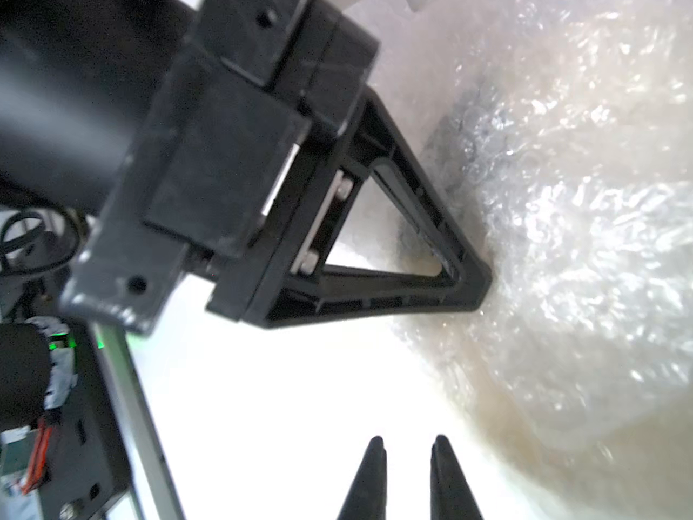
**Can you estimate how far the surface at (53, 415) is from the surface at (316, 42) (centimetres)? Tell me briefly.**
The Euclidean distance from the surface at (316, 42) to the surface at (53, 415) measures 29.8cm.

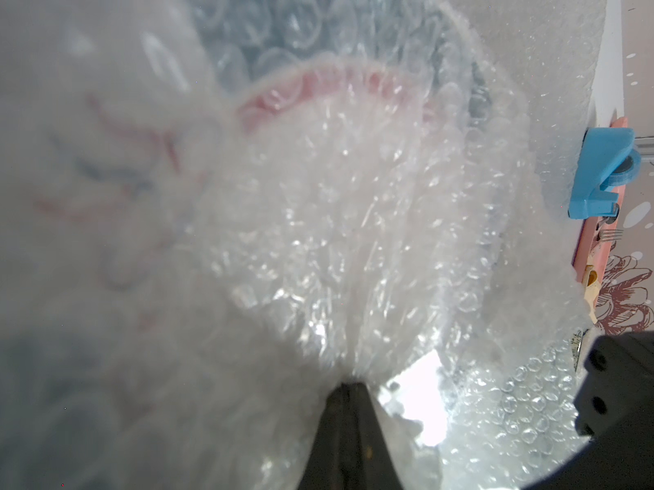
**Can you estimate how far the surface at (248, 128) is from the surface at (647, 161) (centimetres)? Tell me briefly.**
The Euclidean distance from the surface at (647, 161) to the surface at (248, 128) measures 97.6cm.

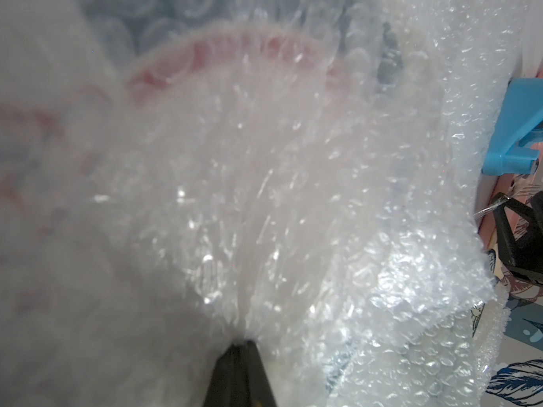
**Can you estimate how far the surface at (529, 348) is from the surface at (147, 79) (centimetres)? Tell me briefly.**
The Euclidean distance from the surface at (147, 79) to the surface at (529, 348) measures 89.6cm.

